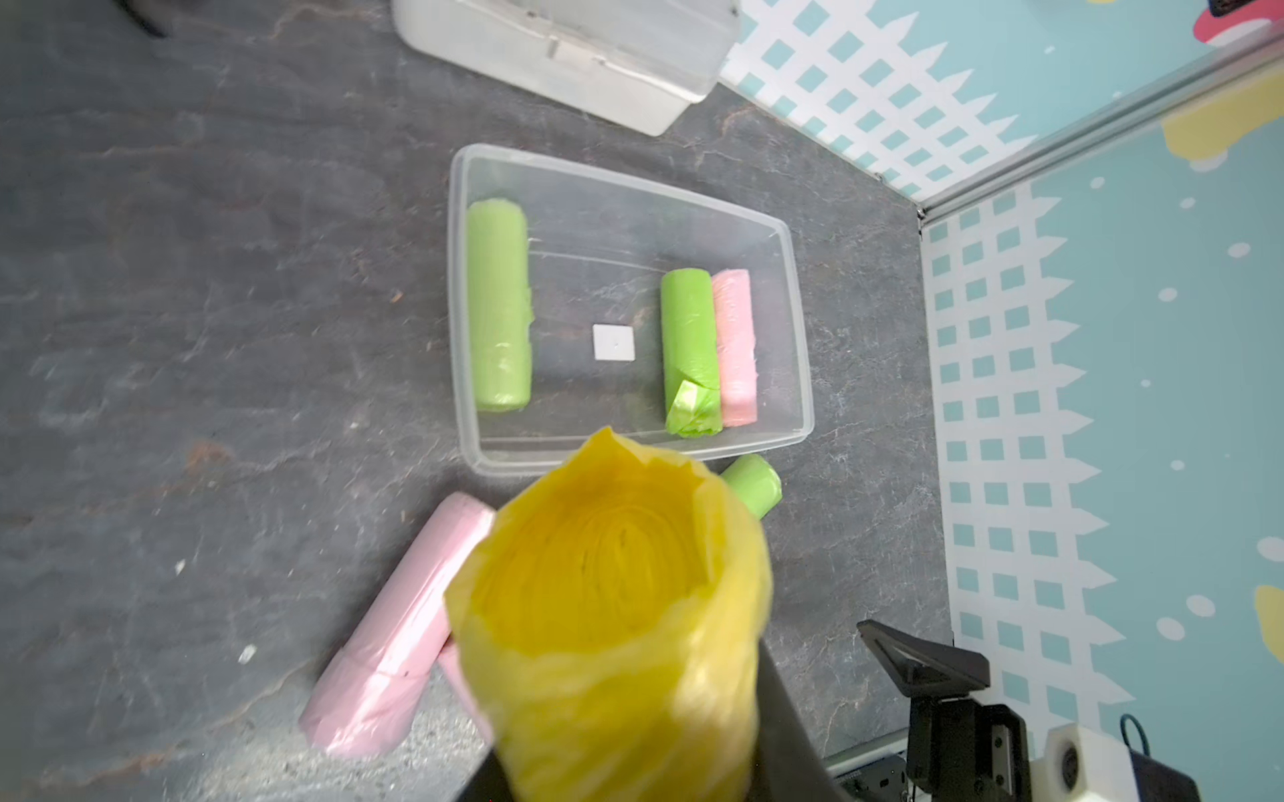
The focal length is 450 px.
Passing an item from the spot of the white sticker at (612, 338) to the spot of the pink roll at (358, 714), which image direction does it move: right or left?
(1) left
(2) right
1
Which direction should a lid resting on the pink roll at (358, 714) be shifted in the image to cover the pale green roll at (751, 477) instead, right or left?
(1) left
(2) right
2
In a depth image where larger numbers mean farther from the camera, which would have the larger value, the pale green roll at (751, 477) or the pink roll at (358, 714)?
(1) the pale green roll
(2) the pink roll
1
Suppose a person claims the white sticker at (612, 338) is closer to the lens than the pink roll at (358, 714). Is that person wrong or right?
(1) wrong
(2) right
1
